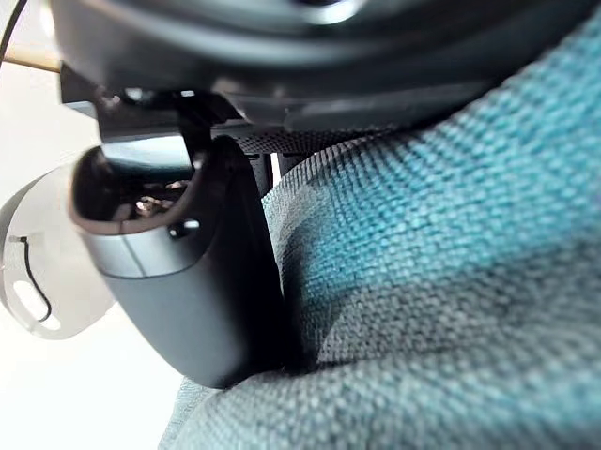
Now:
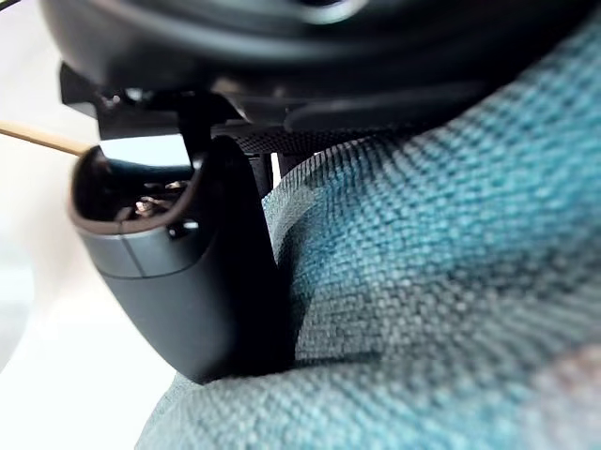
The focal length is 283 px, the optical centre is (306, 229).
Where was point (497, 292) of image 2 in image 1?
moved
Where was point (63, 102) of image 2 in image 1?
on the gripper
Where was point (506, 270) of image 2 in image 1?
moved
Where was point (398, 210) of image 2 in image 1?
moved
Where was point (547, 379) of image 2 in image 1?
out of view
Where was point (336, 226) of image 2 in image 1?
moved
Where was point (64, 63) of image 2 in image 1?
on the gripper
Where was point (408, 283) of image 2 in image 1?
moved
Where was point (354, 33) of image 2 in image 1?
on the gripper
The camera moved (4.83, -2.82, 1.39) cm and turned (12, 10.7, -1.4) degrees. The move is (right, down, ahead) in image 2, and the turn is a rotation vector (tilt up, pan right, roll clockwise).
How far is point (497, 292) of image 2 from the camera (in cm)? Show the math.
Match in image 1: it moved, so can't triangulate
Depth ≈ 4.5 cm
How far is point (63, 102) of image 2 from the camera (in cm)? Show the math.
Match in image 1: it moves with the camera, so can't triangulate
Depth ≈ 5.6 cm
